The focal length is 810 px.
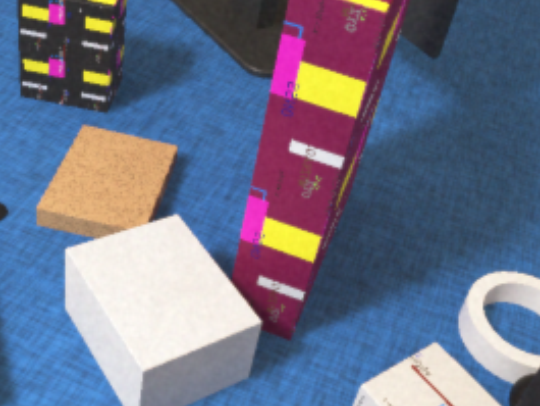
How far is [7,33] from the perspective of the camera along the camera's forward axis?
86.7cm

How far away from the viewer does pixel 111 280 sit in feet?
1.799

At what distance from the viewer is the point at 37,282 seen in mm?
618

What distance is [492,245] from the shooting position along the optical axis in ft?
2.434
